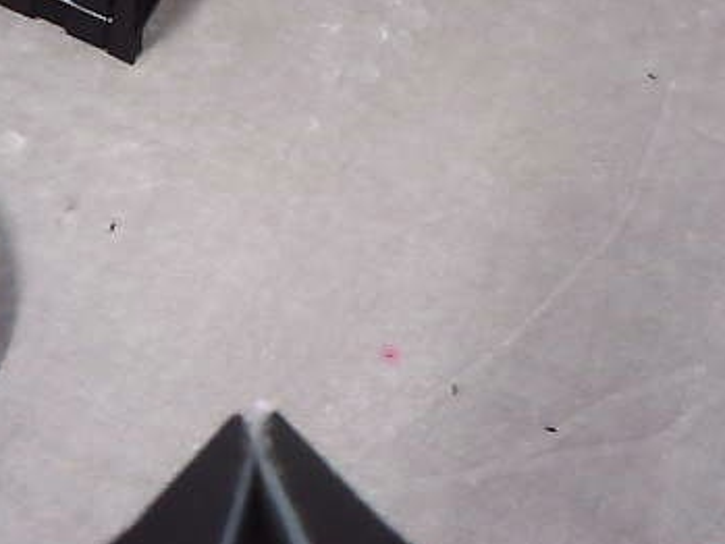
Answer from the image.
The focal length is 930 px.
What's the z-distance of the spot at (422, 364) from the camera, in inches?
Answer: 19.6 inches
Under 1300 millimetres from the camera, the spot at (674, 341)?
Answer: Yes
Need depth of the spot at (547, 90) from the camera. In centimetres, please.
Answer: 58.8 centimetres
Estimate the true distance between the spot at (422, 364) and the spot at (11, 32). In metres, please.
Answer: 0.295 metres
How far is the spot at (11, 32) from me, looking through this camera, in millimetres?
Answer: 512 millimetres
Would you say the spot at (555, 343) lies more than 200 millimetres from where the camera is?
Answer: Yes
